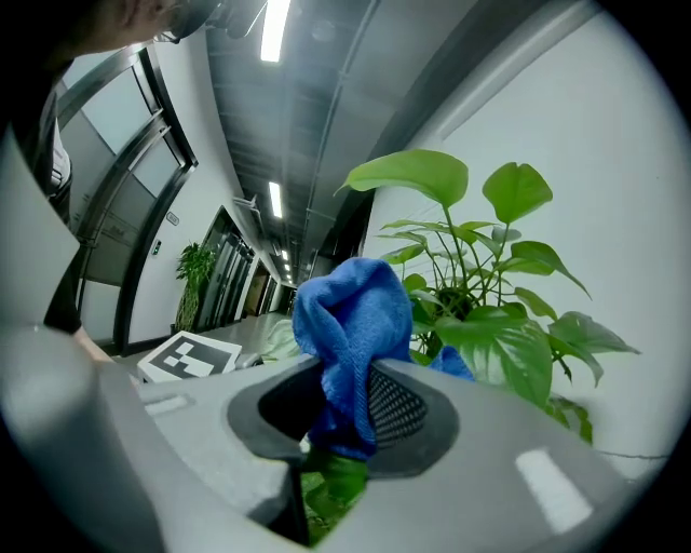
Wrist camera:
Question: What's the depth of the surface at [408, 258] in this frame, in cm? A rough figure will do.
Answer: That's 28 cm.

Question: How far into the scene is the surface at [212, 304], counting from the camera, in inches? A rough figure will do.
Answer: Roughly 130 in.

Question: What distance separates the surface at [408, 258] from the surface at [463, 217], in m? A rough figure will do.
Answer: The distance is about 0.67 m.

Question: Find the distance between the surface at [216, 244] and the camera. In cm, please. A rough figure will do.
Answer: It's roughly 282 cm from the lens.

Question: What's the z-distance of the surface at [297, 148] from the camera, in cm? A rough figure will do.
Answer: Somewhere near 201 cm.

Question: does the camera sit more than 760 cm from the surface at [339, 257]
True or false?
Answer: false

